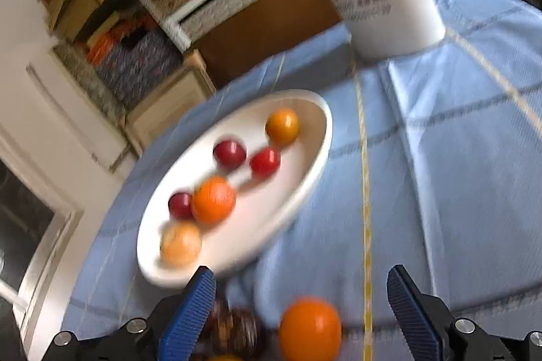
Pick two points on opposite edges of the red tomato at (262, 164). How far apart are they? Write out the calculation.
Real size ≈ 3.1 cm
Opposite edges: (251, 170), (280, 156)
Apparent size = √((280 − 251)² + (170 − 156)²) = 32 px
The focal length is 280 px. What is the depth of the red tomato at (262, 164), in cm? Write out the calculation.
Depth = focal length × real size ÷ apparent size = 280 × 3.1 ÷ 32 = 27.1 cm
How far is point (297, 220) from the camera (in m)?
0.234
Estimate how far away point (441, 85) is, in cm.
24.7
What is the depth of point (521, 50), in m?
0.205
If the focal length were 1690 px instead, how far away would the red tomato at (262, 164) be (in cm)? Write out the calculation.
Depth = focal length × real size ÷ apparent size = 1690 × 3.1 ÷ 32 = 163.7 cm
